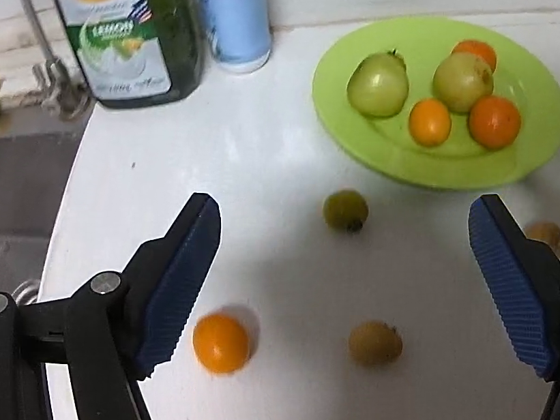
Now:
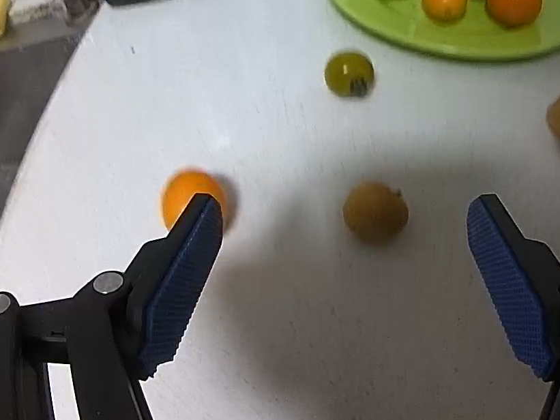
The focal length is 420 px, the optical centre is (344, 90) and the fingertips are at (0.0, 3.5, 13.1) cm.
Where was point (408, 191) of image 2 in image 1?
[402, 323]
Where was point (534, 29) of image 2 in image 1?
[513, 150]
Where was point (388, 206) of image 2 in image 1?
[385, 340]
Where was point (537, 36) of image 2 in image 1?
[515, 159]
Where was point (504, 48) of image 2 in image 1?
[484, 179]
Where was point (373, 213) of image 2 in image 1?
[373, 349]
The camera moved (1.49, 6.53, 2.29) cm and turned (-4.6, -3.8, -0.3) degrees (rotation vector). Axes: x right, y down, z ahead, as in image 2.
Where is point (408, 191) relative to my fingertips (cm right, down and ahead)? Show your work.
Match in image 1: (402, 323)
Lens distortion: too large to triangulate
Estimated depth: about 20.1 cm
Right of the camera: about 3.2 cm
Down from the camera: about 4.9 cm
From the fingertips = (right, down, depth) - fingertips = (3.2, 4.9, 20.1) - (0.0, 3.5, 13.1) = (3.2, 1.4, 7.0) cm
Between the fingers? no
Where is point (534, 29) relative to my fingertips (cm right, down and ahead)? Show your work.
Match in image 1: (513, 150)
Lens distortion: too large to triangulate
Estimated depth: about 27.1 cm
Right of the camera: about 13.3 cm
Down from the camera: about -4.3 cm
From the fingertips = (right, down, depth) - fingertips = (13.3, -4.3, 27.1) - (0.0, 3.5, 13.1) = (13.3, -7.8, 14.0) cm
Between the fingers? no
